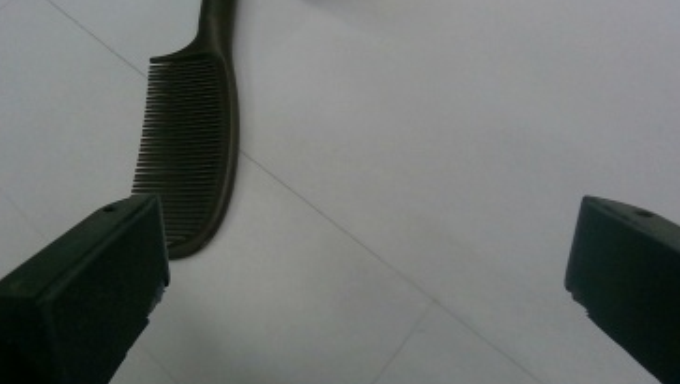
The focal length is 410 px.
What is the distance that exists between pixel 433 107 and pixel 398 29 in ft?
0.166

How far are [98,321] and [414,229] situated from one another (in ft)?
0.441

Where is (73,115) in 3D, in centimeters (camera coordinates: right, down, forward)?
(-14.2, -4.1, 21.2)

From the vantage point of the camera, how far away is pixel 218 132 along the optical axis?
19.5 cm

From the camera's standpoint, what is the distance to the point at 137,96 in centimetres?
21.3

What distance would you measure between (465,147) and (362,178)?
0.164ft

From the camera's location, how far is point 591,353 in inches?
6.25

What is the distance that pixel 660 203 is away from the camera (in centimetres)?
17.5

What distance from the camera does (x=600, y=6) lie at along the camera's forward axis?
21.0cm

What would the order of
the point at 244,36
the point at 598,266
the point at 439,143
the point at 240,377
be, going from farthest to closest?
1. the point at 244,36
2. the point at 439,143
3. the point at 240,377
4. the point at 598,266

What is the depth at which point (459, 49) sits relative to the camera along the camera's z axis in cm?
20.8

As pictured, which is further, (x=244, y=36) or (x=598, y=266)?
(x=244, y=36)

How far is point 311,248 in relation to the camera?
18.0cm

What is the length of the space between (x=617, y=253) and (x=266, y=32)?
19.5cm

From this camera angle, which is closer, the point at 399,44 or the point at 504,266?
the point at 504,266

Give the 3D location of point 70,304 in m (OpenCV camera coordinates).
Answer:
(-0.040, 0.017, 0.059)

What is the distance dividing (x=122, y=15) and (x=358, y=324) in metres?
0.218

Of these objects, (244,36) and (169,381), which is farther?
(244,36)

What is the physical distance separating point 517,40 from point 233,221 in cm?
16.7

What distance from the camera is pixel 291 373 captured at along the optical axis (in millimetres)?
164

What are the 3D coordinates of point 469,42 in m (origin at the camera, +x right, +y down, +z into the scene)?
(0.066, -0.077, 0.209)

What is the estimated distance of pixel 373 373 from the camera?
6.37 inches

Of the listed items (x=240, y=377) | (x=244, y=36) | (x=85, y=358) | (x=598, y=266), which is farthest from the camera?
(x=244, y=36)
